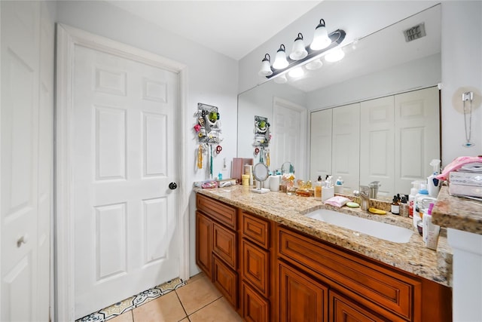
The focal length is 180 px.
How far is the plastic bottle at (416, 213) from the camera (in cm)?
85.2
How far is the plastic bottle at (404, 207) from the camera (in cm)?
96.6
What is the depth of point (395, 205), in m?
0.990
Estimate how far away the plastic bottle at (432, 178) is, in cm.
86.3
